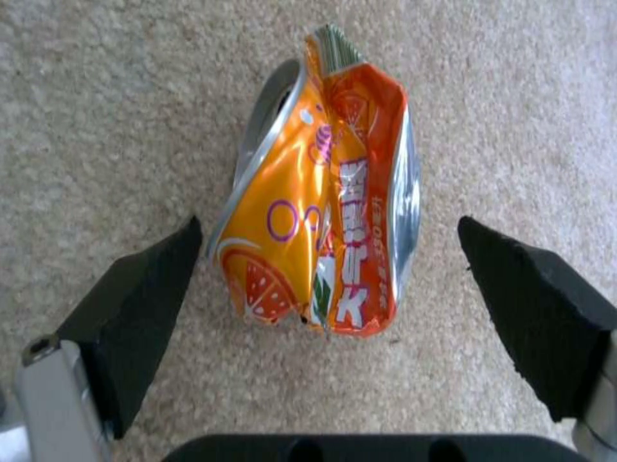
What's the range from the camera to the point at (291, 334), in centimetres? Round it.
Around 14 centimetres.
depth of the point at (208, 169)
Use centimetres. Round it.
The depth is 12 centimetres.
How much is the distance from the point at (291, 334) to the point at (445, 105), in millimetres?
Looks like 149 millimetres.
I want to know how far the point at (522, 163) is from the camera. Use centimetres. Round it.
Estimated at 25 centimetres.
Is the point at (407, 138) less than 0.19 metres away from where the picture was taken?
Yes.
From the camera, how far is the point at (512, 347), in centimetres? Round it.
Looks like 9 centimetres.
